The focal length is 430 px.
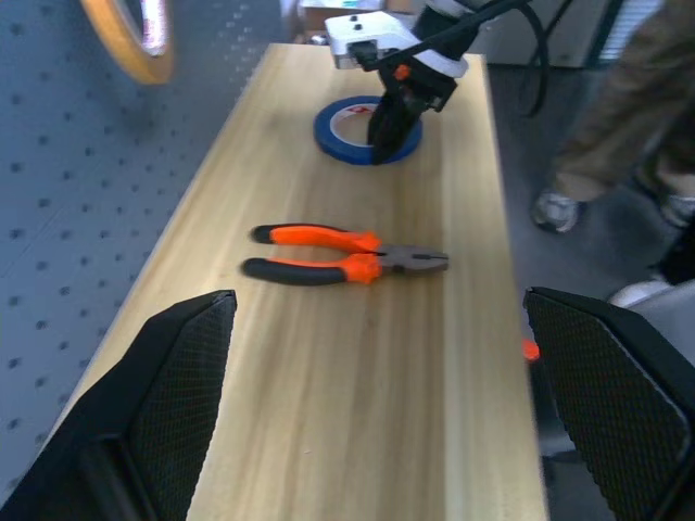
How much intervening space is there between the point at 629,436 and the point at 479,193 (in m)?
0.350

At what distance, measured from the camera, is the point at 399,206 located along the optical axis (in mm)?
382

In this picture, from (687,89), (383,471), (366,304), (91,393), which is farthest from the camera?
(687,89)

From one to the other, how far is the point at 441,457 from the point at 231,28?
0.462 meters

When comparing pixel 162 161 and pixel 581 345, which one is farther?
pixel 162 161

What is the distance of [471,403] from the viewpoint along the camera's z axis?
267mm

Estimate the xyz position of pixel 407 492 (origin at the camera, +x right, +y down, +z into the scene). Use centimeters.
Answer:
(3.4, 12.7, 23.5)

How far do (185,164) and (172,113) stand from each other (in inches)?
1.87

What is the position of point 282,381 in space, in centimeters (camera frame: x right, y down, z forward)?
(-4.1, 7.6, 27.6)

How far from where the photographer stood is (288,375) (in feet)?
0.913

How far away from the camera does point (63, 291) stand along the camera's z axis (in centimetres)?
25.6

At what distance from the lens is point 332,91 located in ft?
1.643

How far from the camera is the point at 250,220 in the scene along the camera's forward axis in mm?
367

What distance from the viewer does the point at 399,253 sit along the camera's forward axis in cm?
33.0

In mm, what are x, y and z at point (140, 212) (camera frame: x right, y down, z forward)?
(-158, -39, 328)

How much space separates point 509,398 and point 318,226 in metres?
0.189

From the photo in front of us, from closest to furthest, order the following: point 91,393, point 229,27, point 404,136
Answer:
point 91,393 → point 404,136 → point 229,27

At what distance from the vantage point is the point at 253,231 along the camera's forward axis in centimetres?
35.5

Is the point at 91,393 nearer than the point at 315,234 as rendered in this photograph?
Yes

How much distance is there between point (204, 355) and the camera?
8.2 centimetres

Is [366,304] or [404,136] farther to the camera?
[404,136]

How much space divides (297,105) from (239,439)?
1.187 feet

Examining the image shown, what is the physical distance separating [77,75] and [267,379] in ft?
0.713
